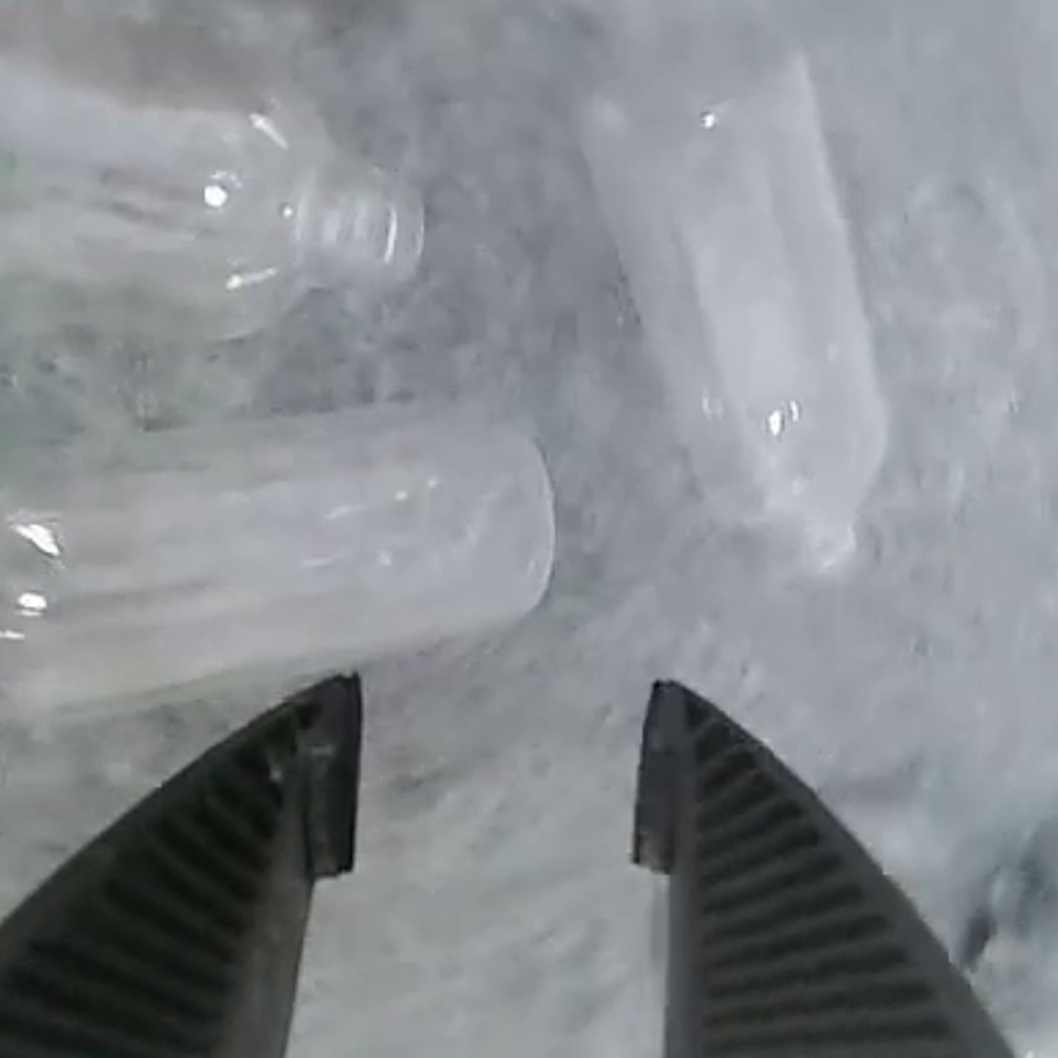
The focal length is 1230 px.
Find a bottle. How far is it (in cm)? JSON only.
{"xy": [168, 567], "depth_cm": 21.3}
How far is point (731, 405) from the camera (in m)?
0.275
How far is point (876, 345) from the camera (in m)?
0.298
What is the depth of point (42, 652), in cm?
20.5
